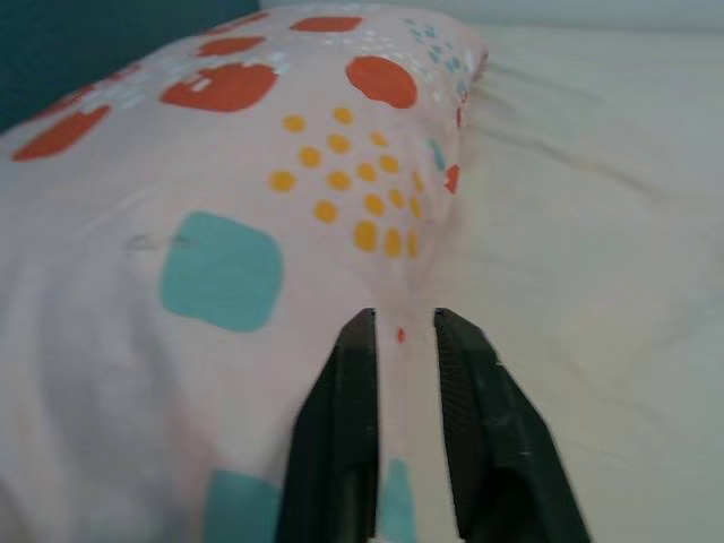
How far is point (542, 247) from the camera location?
1.226ft

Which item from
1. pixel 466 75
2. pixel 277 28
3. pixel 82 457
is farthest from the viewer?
pixel 466 75

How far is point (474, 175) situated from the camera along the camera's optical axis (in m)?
0.452

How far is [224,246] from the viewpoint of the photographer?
186 mm

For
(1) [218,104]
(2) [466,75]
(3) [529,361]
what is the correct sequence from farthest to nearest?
(2) [466,75] → (3) [529,361] → (1) [218,104]

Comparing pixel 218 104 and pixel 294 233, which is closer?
pixel 294 233

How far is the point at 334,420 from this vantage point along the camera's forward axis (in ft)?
0.237

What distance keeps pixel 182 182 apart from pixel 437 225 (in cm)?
17.9

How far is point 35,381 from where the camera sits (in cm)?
16.3

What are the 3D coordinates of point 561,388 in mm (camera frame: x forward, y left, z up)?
(281, -122, -74)

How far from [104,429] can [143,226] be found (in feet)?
0.256

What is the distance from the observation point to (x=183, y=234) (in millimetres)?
187

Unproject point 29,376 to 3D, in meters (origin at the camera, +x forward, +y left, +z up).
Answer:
(0.164, 0.118, -0.039)

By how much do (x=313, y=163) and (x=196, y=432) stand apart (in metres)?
0.137

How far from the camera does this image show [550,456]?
6.9 cm

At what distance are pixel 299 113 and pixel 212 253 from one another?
108mm

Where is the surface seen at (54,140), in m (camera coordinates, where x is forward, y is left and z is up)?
(0.240, 0.160, 0.066)

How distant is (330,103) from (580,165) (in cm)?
29.7

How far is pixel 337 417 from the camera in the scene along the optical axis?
0.072 m

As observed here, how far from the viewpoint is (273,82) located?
0.886 feet

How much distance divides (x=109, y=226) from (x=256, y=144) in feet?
0.256

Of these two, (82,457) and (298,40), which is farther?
(298,40)

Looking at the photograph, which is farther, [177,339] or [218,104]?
[218,104]
